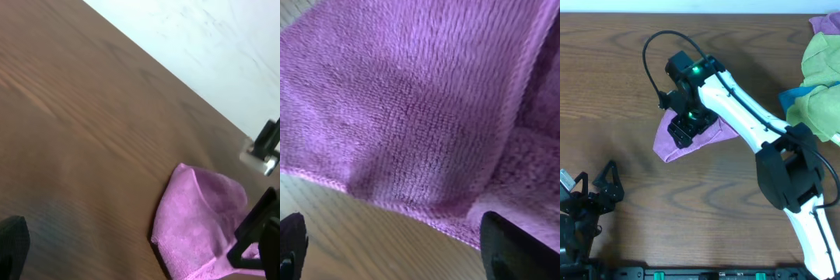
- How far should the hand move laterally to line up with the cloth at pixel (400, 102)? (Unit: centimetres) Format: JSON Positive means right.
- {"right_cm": 0.4}
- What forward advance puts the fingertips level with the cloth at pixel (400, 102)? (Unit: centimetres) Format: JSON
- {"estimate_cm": 3.1}
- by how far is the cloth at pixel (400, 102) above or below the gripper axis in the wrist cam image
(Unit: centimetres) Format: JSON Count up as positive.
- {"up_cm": 4.1}
